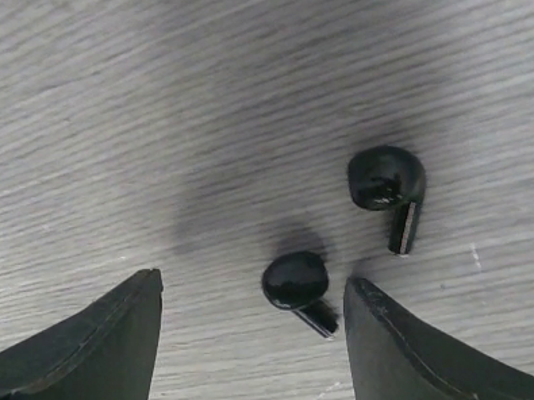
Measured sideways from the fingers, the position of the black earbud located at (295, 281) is 0.5 in to the right.
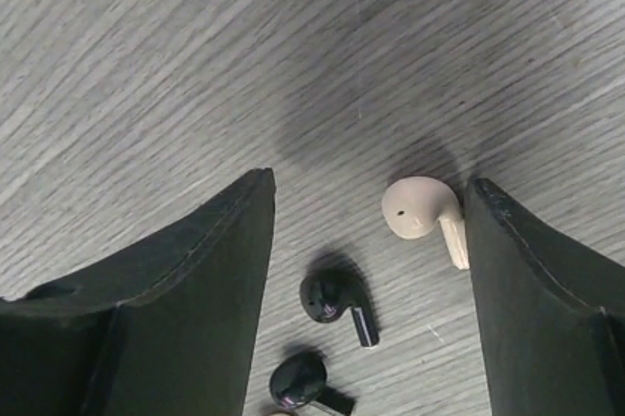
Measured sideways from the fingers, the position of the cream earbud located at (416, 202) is 0.5 in to the right.
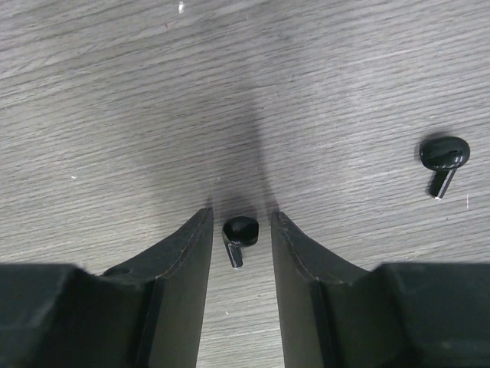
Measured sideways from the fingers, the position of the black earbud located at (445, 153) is 3.5 in to the right.
